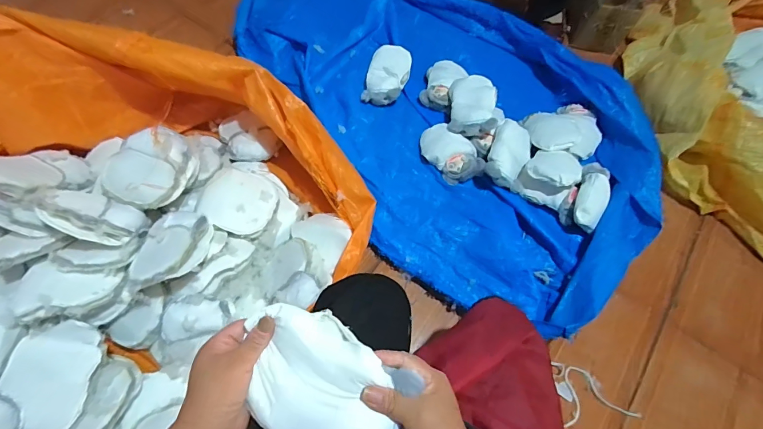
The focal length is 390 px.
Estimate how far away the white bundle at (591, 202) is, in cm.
92.7
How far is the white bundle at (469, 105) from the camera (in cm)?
103.4
